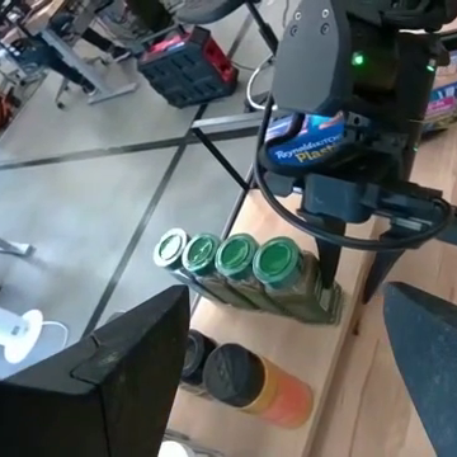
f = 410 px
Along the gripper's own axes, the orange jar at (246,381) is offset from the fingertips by 1.0 cm left, 15.1 cm down and 15.0 cm forward.
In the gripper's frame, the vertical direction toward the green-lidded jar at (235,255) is down.
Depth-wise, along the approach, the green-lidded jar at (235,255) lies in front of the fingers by 25.1 cm.
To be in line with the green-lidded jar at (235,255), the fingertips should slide 2.0 cm left.
